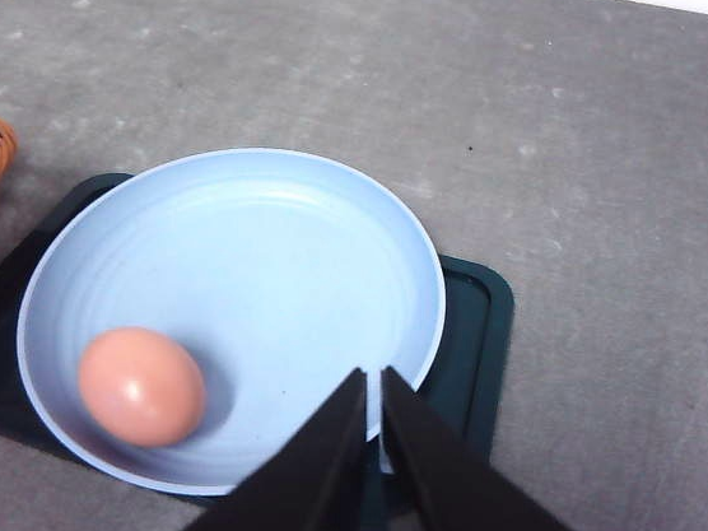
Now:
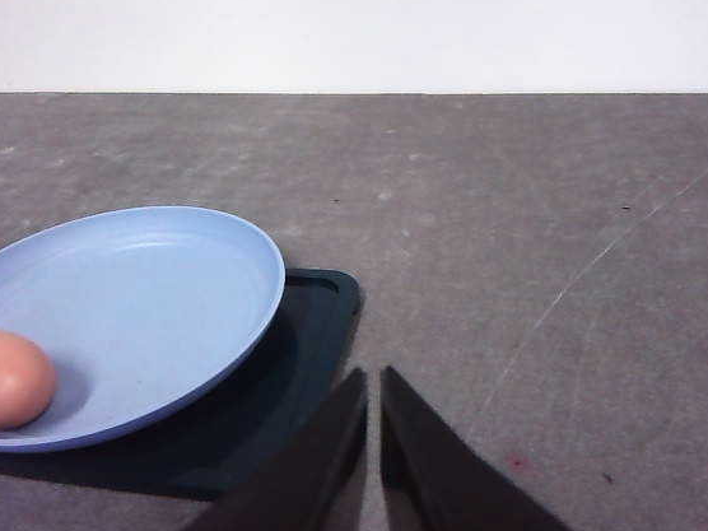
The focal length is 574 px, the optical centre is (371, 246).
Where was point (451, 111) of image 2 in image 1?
[598, 24]
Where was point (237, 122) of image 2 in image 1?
[343, 1]
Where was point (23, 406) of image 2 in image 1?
[174, 431]
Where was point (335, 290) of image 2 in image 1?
[486, 296]
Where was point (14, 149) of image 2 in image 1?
[88, 2]
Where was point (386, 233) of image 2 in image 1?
[533, 211]
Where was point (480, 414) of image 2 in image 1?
[655, 497]
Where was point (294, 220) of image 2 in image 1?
[425, 172]
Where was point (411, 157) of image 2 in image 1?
[555, 92]
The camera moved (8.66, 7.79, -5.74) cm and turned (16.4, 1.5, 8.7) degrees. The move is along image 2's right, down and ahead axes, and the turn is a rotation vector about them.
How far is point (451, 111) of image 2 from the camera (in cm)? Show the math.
Match in image 1: (598, 24)
Lens distortion: small
With the camera's turn undone = (598, 24) rotated by (-16.4, -1.5, -8.7) degrees = (544, 171)
Shift in x = 544 - 451 = 93 px
Pixels from centre = 544 - 371 = 173 px
Depth = (focal length × move right - pixels from centre × move ahead) / shift = (574 × 8.66 - 173 × (-5.74)) / 93 = (4970.84 - (-993.02)) / 93 = 5963.86 / 93 = 64.1 cm
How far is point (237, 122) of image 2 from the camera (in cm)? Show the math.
Match in image 1: (343, 1)
Lens distortion: small
With the camera's turn undone = (343, 1) rotated by (-16.4, -1.5, -8.7) degrees = (308, 185)
Shift in x = 308 - 237 = 71 px
Pixels from centre = 308 - 371 = -63 px
Depth = (focal length × move right - pixels from centre × move ahead) / shift = (574 × 8.66 - (-63) × (-5.74)) / 71 = (4970.84 - 361.62) / 71 = 4609.22 / 71 = 64.9 cm
